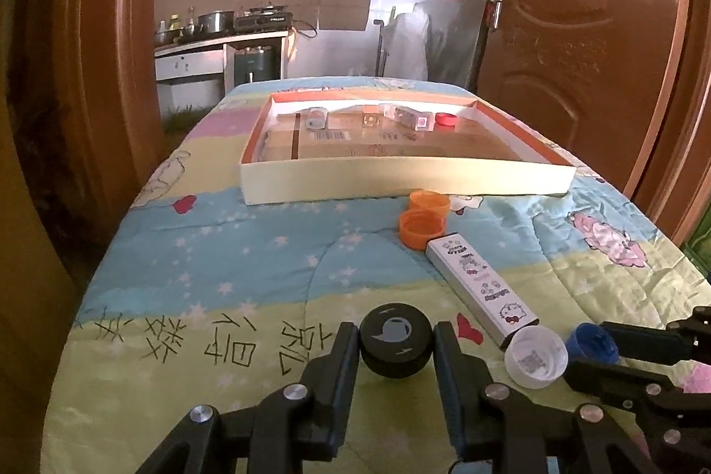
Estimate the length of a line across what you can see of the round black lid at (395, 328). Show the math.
Real size ≈ 3.0 cm
Edges: (394, 302), (399, 378)
Apparent size = √((399 - 394)² + (378 - 302)²) = 76 px
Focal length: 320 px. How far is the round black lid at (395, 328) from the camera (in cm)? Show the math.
Distance from the camera = focal length · real size / apparent size = 320 · 3.0 / 76 = 12.6 cm
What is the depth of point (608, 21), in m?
0.47
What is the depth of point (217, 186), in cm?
22.6
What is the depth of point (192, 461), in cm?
4.7
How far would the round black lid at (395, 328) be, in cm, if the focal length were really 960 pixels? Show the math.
Distance from the camera = focal length · real size / apparent size = 960 · 3.0 / 76 = 37.9 cm
